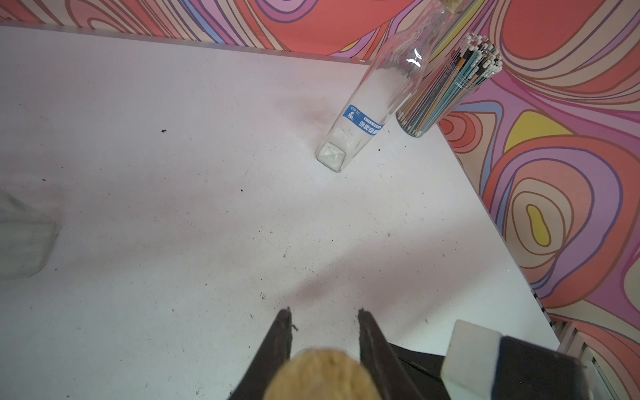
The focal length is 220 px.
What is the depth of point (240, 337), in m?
0.24
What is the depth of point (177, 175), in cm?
28.3
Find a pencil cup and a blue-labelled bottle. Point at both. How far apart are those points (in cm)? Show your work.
Pencil cup: pixel (446, 82), depth ≈ 42.5 cm
Blue-labelled bottle: pixel (360, 127), depth ≈ 29.6 cm
Difference in the image plane ≈ 21.9 cm
Depth difference = 42.5 − 29.6 = 12.9 cm
Distance = √(difference in the image plane² + depth difference²) = √(21.9² + 12.9²) = 25.4 cm
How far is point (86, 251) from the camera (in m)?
0.22
